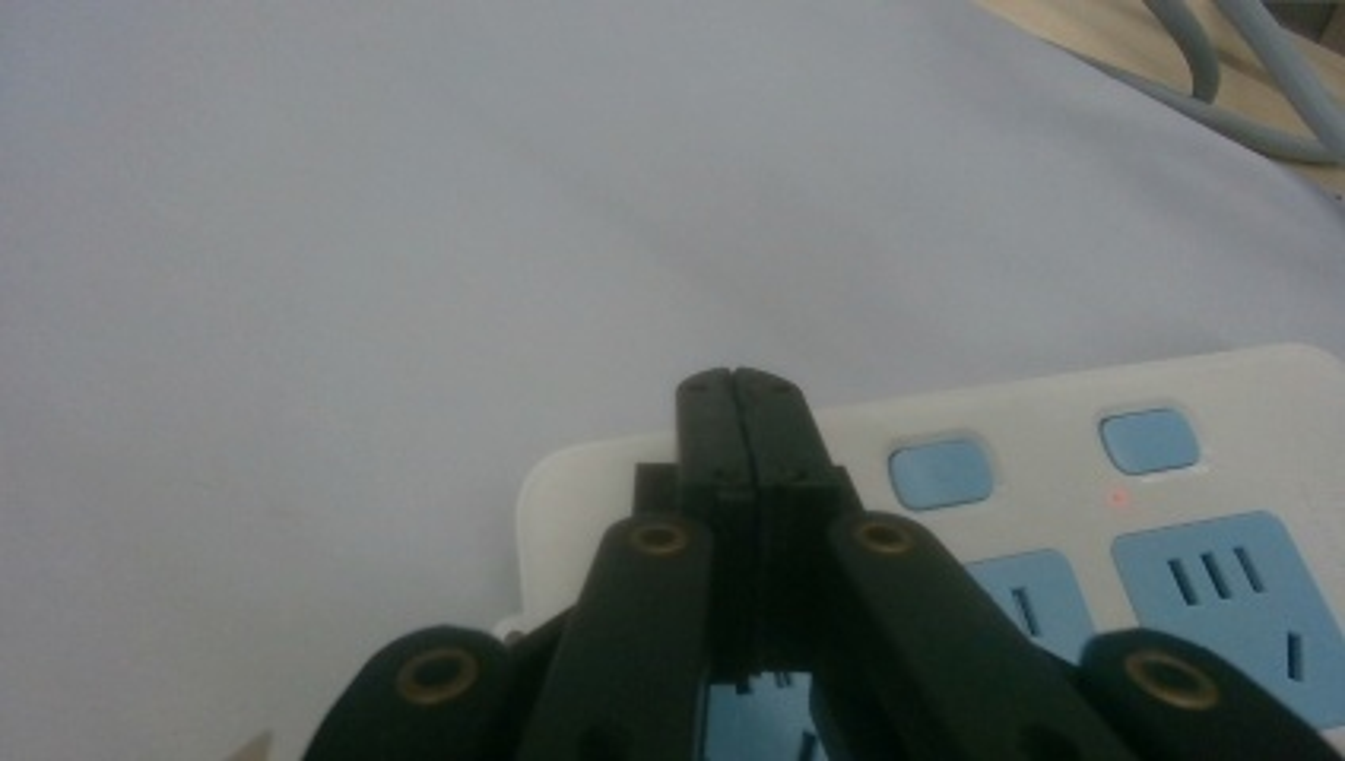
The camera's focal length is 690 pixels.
Input: Planning a pinch grasp on the blue switch at x=1149, y=442: how wide is it? Answer in centimeters. Return JSON.
Output: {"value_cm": 1.1}
